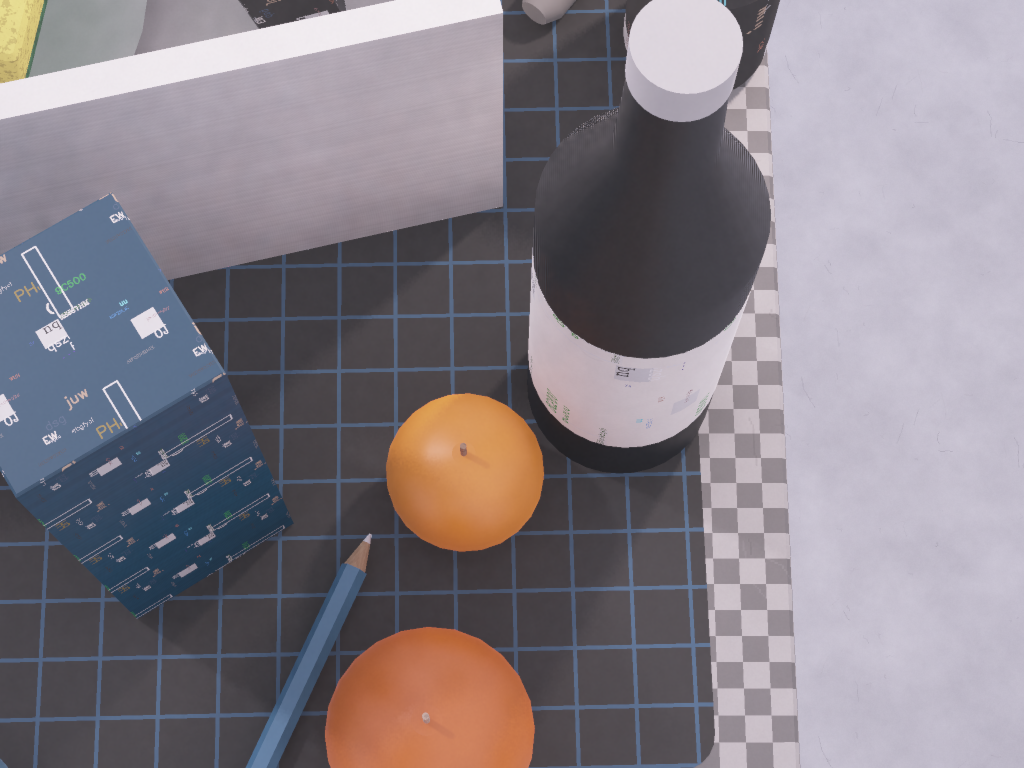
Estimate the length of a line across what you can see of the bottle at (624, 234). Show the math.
Real size ≈ 7.4 cm
Edges: (534, 230), (767, 241)
Size in pixels = √((767 - 534)² + (241 - 230)²) = 233 px
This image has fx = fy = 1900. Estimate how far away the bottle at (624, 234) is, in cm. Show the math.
Depth = focal length × real size / size in pixels = 1900 × 7.4 / 233 = 60.3 cm
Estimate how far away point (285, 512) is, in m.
0.748
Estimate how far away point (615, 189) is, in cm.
56.4
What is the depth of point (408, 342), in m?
0.793
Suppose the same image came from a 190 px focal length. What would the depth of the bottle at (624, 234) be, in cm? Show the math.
Depth = focal length × real size / size in pixels = 190 × 7.4 / 233 = 6.0 cm
